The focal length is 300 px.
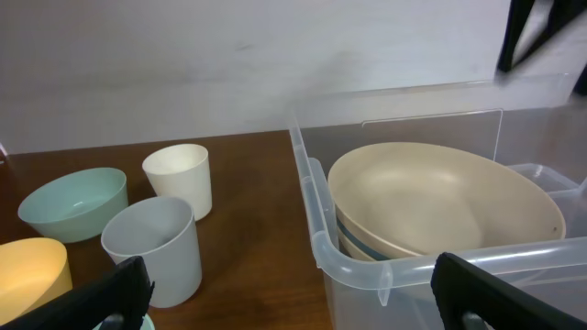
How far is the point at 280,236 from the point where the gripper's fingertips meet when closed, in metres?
0.258

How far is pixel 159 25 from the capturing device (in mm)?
511

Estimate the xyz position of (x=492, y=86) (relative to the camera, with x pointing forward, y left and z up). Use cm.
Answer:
(36.9, -24.6, 9.9)

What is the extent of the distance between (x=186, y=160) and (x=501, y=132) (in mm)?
423

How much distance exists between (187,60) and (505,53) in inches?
19.05

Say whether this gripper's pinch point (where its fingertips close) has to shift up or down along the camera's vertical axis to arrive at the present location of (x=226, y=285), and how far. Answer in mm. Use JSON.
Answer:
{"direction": "down", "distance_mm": 84}

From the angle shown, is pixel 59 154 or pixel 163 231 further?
pixel 59 154

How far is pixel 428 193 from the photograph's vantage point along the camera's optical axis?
357mm

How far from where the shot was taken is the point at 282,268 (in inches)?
12.10

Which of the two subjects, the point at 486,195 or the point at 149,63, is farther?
the point at 149,63

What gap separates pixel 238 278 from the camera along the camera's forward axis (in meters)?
0.299

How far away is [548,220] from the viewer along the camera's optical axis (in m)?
0.257

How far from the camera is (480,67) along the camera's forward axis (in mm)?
590

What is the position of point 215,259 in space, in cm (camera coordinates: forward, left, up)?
(32.3, 8.7, -10.2)

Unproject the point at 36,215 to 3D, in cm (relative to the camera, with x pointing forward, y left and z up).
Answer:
(36.4, 32.0, -6.2)

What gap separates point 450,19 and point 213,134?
0.504 meters

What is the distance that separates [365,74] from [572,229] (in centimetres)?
39.3

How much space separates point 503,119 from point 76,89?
71.1cm

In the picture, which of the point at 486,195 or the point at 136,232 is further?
the point at 486,195

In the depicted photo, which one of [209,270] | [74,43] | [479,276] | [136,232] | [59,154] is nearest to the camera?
[479,276]

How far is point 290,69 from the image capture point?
0.563m

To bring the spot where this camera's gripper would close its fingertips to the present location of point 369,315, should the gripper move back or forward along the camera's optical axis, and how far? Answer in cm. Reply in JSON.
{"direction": "forward", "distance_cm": 13.6}

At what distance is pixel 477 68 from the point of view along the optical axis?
0.591 metres

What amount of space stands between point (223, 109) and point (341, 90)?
0.780 feet

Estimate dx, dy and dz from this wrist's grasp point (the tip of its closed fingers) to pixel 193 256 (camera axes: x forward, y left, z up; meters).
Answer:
(0.170, 0.089, -0.047)

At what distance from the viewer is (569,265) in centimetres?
16.2

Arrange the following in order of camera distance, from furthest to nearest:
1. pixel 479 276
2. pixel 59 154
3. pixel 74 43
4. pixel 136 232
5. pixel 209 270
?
pixel 59 154
pixel 74 43
pixel 209 270
pixel 136 232
pixel 479 276
